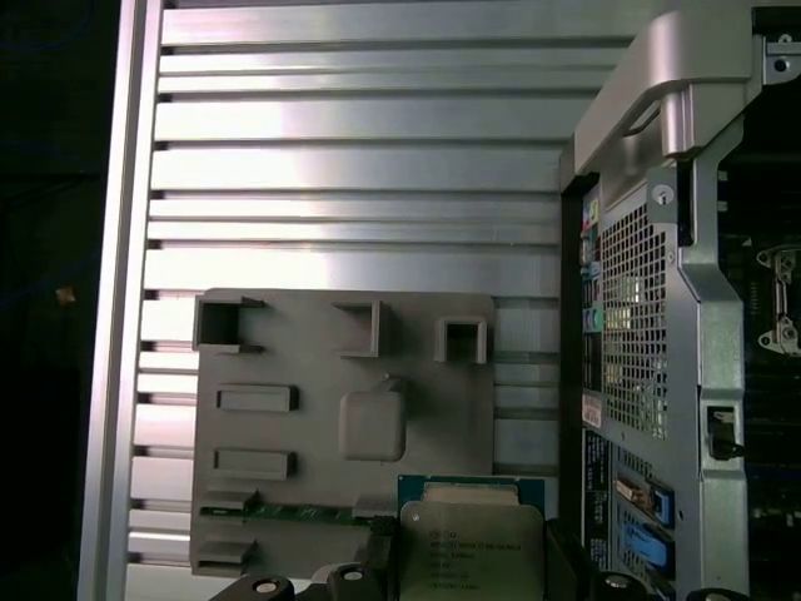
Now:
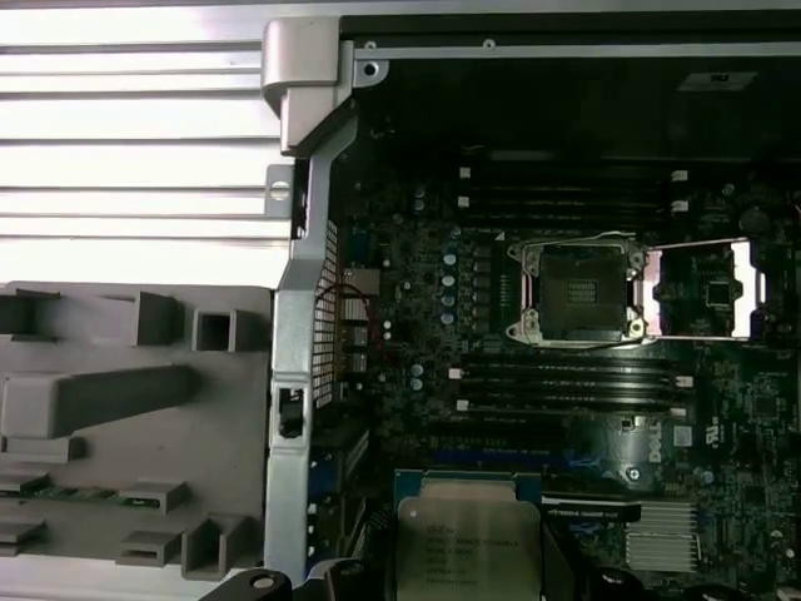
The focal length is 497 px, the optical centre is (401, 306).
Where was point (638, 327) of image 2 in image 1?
out of view
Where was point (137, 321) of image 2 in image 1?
[377, 331]
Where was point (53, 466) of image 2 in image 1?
[268, 483]
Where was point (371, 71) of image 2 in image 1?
[782, 68]
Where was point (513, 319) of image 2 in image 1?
[766, 328]
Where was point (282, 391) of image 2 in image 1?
[709, 409]
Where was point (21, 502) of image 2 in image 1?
[244, 521]
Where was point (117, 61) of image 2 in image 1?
[316, 60]
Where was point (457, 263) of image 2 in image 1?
hidden
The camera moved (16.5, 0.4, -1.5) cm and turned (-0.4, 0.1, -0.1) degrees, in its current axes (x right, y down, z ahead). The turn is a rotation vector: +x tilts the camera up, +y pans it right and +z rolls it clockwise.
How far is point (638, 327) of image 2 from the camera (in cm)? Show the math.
Match in image 1: out of view, so can't triangulate
Estimated depth ~ 32.9 cm
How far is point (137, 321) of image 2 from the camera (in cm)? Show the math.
Match in image 1: (377, 331)
Lens distortion: small
Corrected for the turn = (377, 331) rotated by (0.4, -0.1, 0.1) degrees = (376, 327)
Parallax in x = 376 - 137 = 239 px
Pixels from centre = 376 - 401 = -25 px
Depth = (focal length * move right - pixels from centre * move ahead) / parallax = (497 * 16.5 - (-25) * (-1.5)) / 239 = (8200.5 - 37.5) / 239 = 8163 / 239 = 34.2 cm
